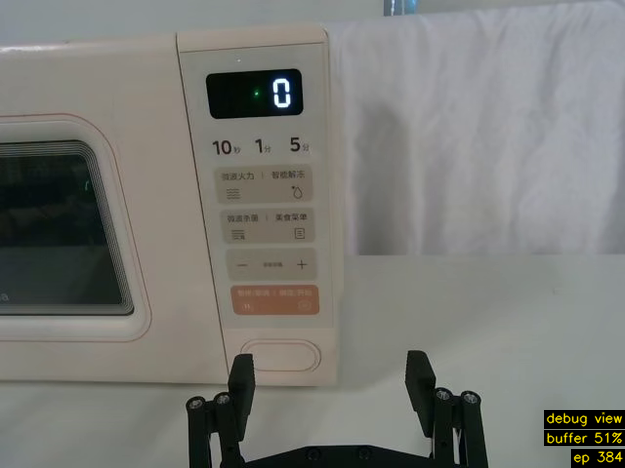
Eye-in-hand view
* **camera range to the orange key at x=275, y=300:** 25.8 cm.
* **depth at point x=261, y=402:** 28.8 cm.
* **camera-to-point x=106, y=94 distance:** 21.6 cm.
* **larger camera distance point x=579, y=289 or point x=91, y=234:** Point x=579, y=289.
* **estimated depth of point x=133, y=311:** 27.5 cm.
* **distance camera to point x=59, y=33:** 76.1 cm.
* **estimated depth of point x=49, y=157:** 23.6 cm.
